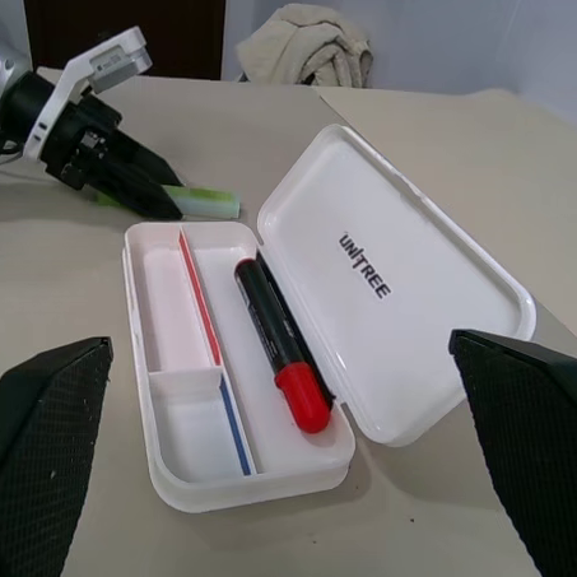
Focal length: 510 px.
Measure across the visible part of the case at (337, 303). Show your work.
Actual span ~ 15.9 cm
Opposite edges: (140, 403), (469, 237)
Span in pixels = sqrt((469 - 140)**2 + (403 - 237)**2) = 369 px
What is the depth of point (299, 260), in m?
0.30
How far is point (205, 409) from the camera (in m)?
0.23
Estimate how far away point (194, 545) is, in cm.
18.7
